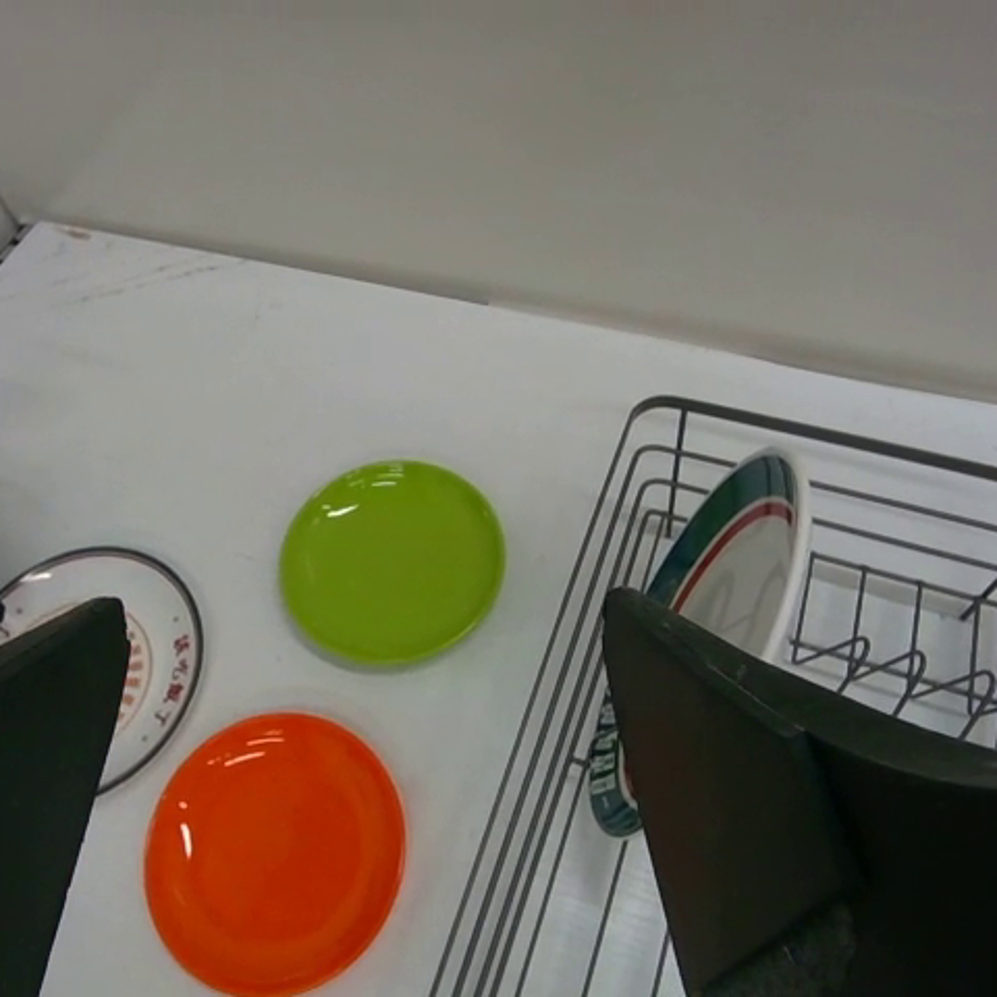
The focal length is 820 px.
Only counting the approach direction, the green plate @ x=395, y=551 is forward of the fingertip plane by 252 millimeters.
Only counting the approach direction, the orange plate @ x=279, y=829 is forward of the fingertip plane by 78 millimeters.
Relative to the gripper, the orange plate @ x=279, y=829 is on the left.
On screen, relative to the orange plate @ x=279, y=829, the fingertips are higher.
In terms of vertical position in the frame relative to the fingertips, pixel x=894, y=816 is further down.
